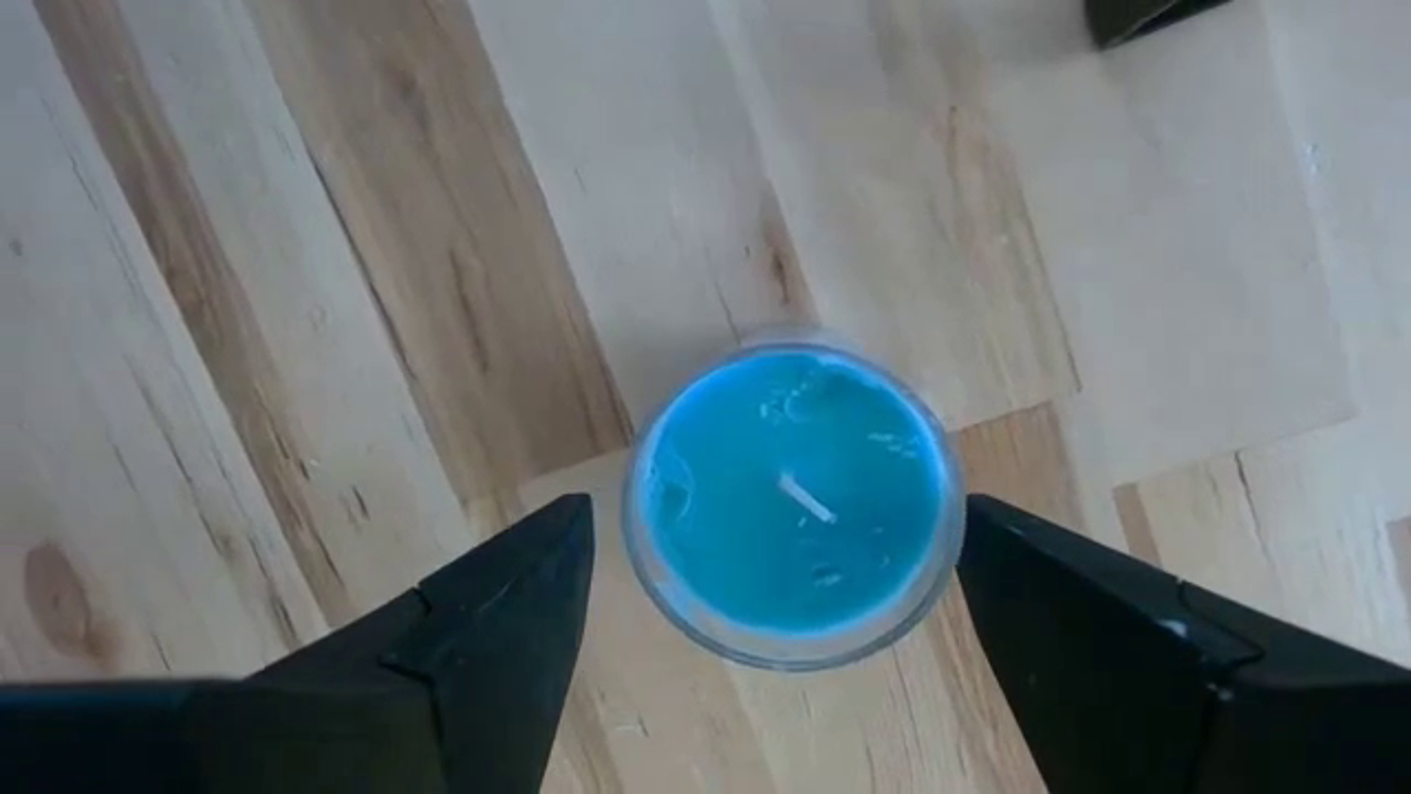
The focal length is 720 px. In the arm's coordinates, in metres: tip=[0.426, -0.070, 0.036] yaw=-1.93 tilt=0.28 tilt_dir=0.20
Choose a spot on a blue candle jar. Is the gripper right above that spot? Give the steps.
Blue candle jar: pixel (801, 592)
Where the gripper would land: (799, 461)
Offset right in the picture ≈ 0.002 m
Offset up in the picture ≈ -0.013 m
Picture right, in the arm's axes = (cos(yaw), sin(yaw)) = (cos(-1.93), sin(-1.93)) = (-0.352, -0.936)
Picture up, in the arm's axes = (-sin(yaw), cos(yaw)) = (0.936, -0.352)
Move = offset right · picture right + offset up · picture up = 0.002 · (-0.352, -0.936) + (-0.013) · (0.936, -0.352) = (-0.013, 0.003) m
New position = tip + move = (0.426, -0.070) + (-0.013, 0.003) = (0.413, -0.067) m
Length of the move = √((-0.013)² + 0.003²) = 0.013 m
Lined up (within 0.02 m)? 0.013 < 0.02, so yes
